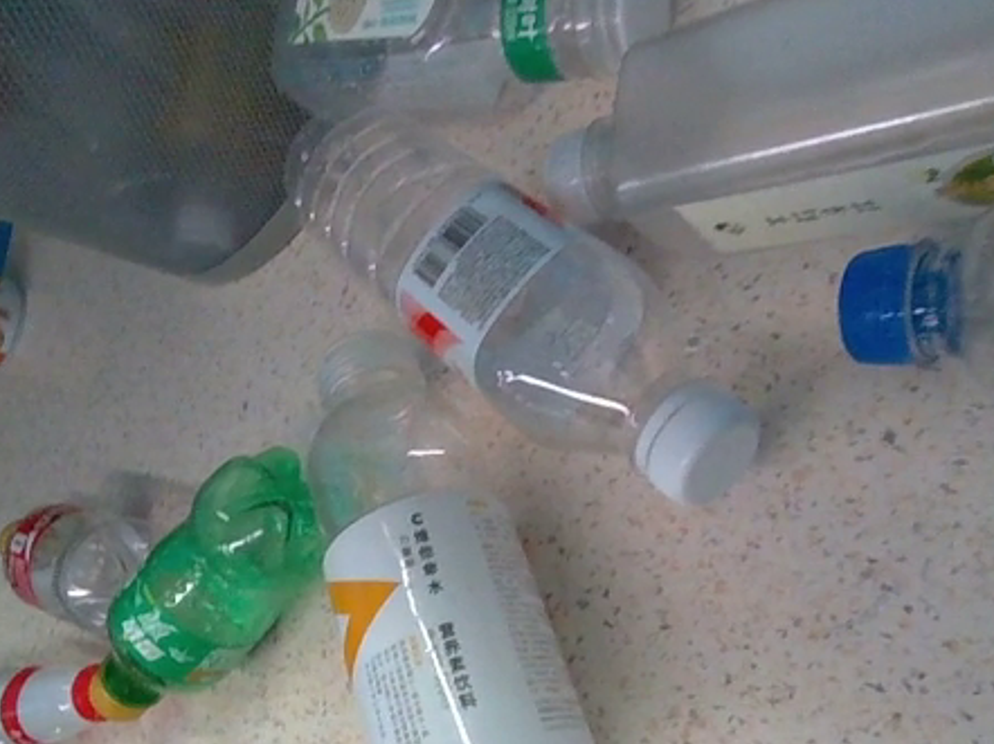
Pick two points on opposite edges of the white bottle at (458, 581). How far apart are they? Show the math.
True size ≈ 6.1 cm
Endpoints: (340, 621), (525, 560)
Size in pixels = √((525 − 340)² + (621 − 560)²) = 195 px
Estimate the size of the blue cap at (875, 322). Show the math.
True size ≈ 2.8 cm
Endpoints: (875, 362), (877, 250)
Size in pixels = √((877 − 875)² + (362 − 250)²) = 112 px
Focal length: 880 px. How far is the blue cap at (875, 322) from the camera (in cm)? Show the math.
Depth = focal length × true size ÷ size in pixels = 880 × 2.8 ÷ 112 = 22.0 cm
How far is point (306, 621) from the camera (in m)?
0.389
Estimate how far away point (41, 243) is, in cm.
67.5
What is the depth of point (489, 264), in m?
0.268
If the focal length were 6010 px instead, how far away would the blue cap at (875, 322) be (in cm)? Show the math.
Depth = focal length × true size ÷ size in pixels = 6010 × 2.8 ÷ 112 = 150.2 cm
